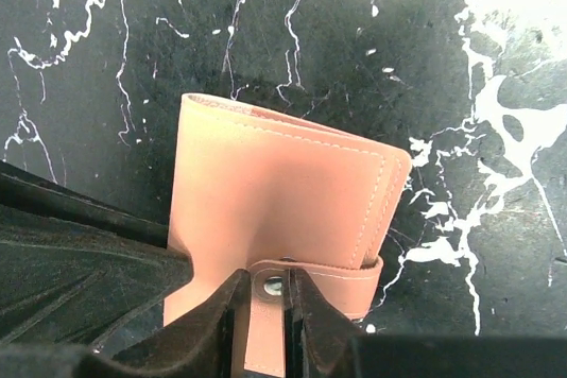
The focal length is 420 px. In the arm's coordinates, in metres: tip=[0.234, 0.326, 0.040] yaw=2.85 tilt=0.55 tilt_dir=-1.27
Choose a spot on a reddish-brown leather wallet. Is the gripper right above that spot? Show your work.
Reddish-brown leather wallet: at (277, 190)
Going straight down, the gripper lands at: (266, 274)
Gap right in the image: about 0.003 m
Gap up in the image: about 0.031 m
Image right, in the arm's axes = (cos(yaw), sin(yaw)) = (cos(2.85), sin(2.85)) = (-0.958, 0.287)
Image up, in the arm's axes = (-sin(yaw), cos(yaw)) = (-0.287, -0.958)
Move = gap right * image right + gap up * image up = 0.003 * (-0.958, 0.287) + 0.031 * (-0.287, -0.958) = (-0.012, -0.029) m
Goal = tip + move = (0.234, 0.326) + (-0.012, -0.029) = (0.222, 0.297) m
Distance to move = sqrt((-0.012)^2 + (-0.029)^2) = 0.031 m
Lined up (within 0.02 m)? 0.031 >= 0.02, so no
